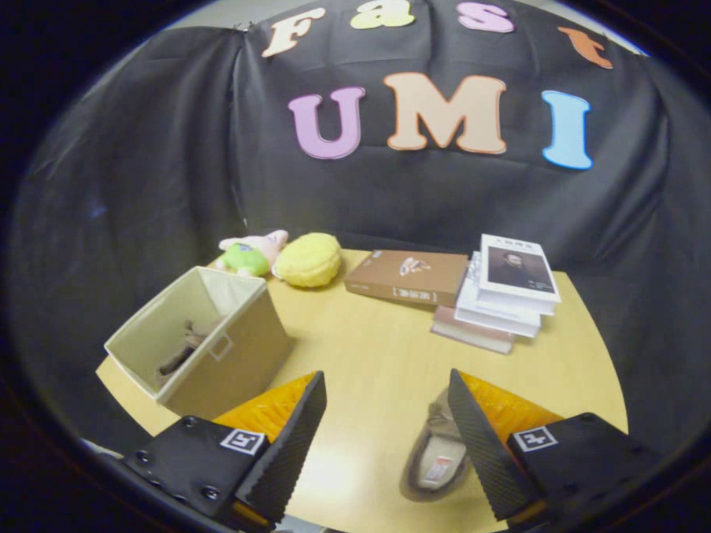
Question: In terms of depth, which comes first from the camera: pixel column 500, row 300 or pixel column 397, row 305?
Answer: Pixel column 500, row 300.

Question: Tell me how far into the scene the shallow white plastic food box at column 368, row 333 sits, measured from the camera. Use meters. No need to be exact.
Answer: Not in the image.

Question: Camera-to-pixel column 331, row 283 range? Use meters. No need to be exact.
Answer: 0.65 meters.

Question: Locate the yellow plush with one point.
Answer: column 309, row 260

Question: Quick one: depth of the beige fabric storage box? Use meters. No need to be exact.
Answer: 0.32 meters.

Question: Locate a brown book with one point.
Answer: column 406, row 276

